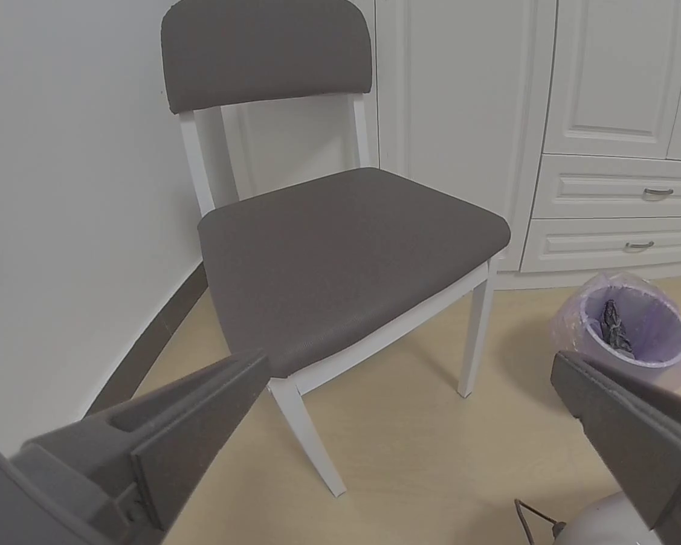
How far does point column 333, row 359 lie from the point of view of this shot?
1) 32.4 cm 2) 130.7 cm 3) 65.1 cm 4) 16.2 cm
1
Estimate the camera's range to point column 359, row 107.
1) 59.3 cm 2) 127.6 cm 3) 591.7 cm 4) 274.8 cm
1
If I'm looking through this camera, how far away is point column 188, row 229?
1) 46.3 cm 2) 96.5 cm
2
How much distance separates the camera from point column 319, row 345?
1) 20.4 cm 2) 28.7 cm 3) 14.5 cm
2
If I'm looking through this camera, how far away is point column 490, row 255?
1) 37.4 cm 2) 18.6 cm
1
